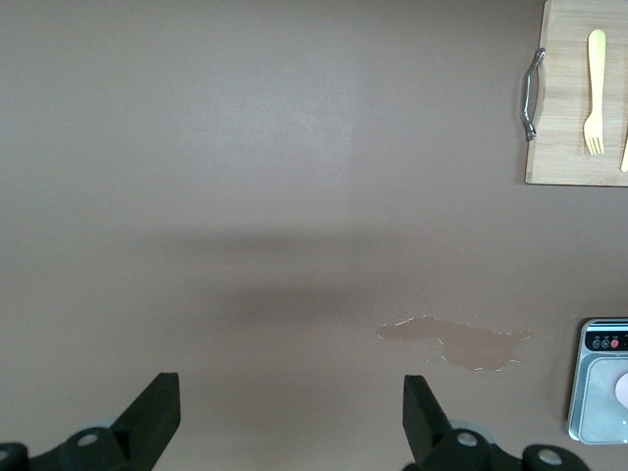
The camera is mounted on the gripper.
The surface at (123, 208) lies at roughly 20 in from the camera.
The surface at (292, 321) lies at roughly 22 in from the camera.
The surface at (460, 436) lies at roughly 4 in from the camera.
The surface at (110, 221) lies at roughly 20 in from the camera.
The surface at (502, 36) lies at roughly 20 in from the camera.
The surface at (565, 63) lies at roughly 20 in from the camera.
